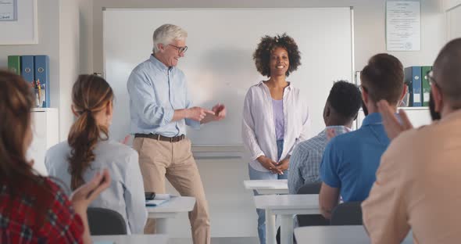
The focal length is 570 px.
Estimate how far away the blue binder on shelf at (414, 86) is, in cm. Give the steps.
Edges: (412, 66), (414, 106)
True size ~ 35.6 cm
Apparent size = sqrt((414 - 412)**2 + (106 - 66)**2) = 40 px
Distance from the camera = focal length * true size / apparent size = 570 * 35.6 / 40 = 507.3 cm
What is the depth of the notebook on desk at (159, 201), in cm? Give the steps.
Edges: (146, 200), (169, 200)
True size ~ 11.7 cm
Apparent size = 169 - 146 = 23 px
Distance from the camera = focal length * true size / apparent size = 570 * 11.7 / 23 = 290.0 cm
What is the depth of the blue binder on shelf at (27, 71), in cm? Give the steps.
Edges: (32, 55), (33, 87)
True size ~ 24.4 cm
Apparent size = sqrt((33 - 32)**2 + (87 - 55)**2) = 32 px
Distance from the camera = focal length * true size / apparent size = 570 * 24.4 / 32 = 434.6 cm
